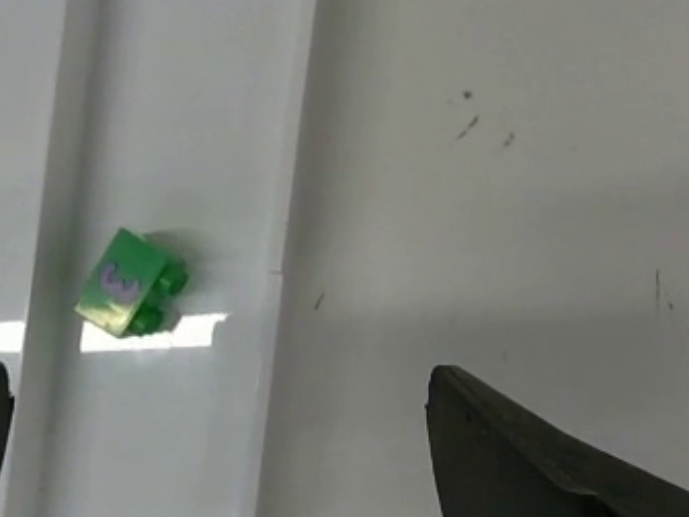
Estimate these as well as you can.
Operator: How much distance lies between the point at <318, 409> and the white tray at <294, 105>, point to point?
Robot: 10.5 cm
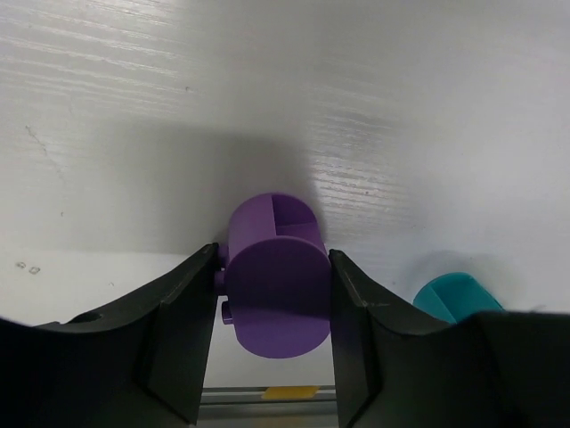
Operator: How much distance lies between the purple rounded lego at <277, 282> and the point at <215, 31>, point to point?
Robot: 8.2 cm
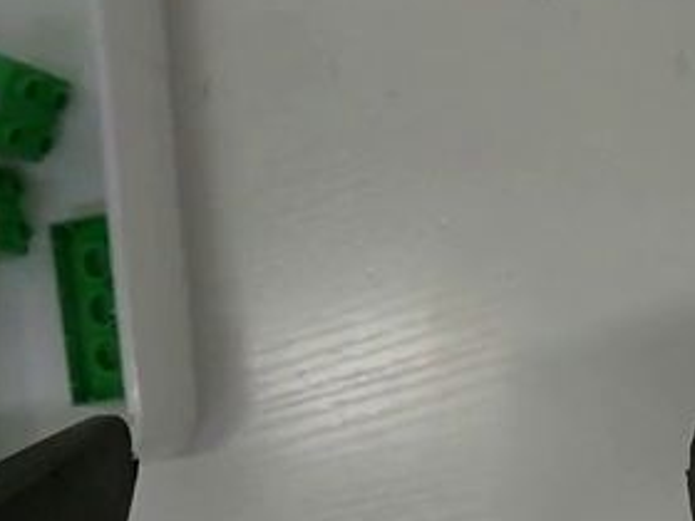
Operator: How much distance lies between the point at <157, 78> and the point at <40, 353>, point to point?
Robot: 10.6 cm
